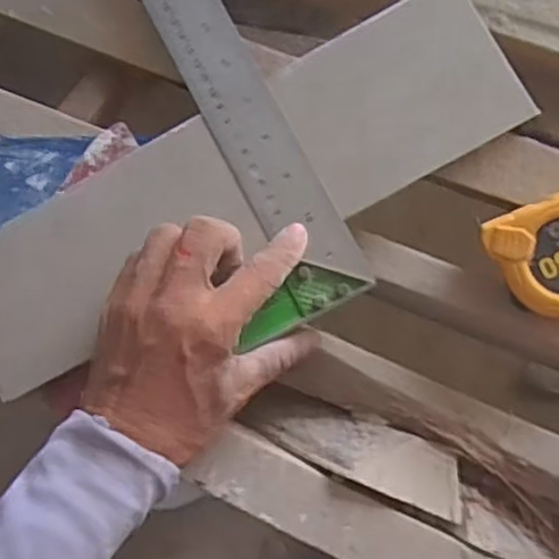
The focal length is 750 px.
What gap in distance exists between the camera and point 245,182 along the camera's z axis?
1.384 feet

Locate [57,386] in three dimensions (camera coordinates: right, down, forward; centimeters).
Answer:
(-13.1, 6.3, 44.2)

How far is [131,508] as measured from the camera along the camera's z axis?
35.5 centimetres

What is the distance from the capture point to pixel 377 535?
42.5 centimetres

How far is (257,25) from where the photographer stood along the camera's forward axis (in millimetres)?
665

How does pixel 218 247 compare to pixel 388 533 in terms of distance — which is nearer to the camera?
pixel 218 247

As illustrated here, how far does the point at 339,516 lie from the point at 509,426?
10.8 cm

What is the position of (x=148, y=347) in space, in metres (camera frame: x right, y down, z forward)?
(-0.063, 0.032, 0.359)

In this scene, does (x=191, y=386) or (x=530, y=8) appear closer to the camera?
(x=191, y=386)

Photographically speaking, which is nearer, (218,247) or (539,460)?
(218,247)

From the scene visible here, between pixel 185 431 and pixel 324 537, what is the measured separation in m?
0.11

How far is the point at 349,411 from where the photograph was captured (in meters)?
0.47

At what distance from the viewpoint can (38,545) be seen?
0.34 m

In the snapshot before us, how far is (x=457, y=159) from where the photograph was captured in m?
0.41

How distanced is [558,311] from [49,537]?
0.27 m

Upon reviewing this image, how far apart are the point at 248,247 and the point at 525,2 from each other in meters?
0.21

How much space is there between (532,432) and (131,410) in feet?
0.74

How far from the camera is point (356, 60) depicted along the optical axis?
1.381ft

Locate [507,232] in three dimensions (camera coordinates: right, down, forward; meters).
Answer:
(0.118, -0.025, 0.391)

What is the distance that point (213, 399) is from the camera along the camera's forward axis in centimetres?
37.1

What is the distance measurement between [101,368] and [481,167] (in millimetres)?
232
